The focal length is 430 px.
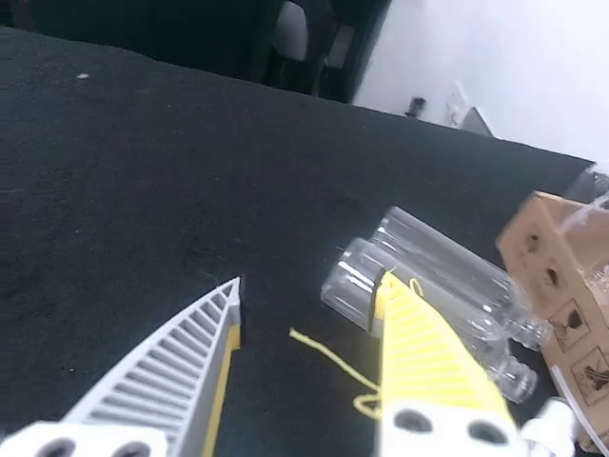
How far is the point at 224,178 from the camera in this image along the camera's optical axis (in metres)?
0.312

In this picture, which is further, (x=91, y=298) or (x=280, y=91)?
(x=280, y=91)

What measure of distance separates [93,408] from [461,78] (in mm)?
1594

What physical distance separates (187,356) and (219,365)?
0.034ft

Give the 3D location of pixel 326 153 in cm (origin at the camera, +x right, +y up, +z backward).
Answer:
(2.9, 5.9, -36.6)

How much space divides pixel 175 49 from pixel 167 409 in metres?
0.692

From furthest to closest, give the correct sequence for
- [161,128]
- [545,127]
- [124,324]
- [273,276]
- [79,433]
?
[545,127] → [161,128] → [273,276] → [124,324] → [79,433]

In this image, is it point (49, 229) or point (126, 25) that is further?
point (126, 25)

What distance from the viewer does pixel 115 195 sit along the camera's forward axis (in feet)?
0.907

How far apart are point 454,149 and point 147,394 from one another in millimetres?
400

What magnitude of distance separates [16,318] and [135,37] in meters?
0.559

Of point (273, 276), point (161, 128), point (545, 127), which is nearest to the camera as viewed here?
point (273, 276)

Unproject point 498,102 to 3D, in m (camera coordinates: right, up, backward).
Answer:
(0.601, 0.352, -1.265)

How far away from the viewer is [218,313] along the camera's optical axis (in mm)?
112

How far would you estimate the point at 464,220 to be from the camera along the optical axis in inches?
13.64

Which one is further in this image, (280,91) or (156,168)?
(280,91)

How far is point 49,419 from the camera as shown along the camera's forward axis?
0.590 feet

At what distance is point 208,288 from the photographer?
24.3 centimetres

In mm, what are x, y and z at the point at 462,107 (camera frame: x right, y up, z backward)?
(573, 389, -1455)

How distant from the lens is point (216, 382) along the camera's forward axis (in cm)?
9.9

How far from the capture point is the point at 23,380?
0.617ft

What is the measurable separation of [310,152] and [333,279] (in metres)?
0.143

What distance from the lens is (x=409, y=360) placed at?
0.097 meters
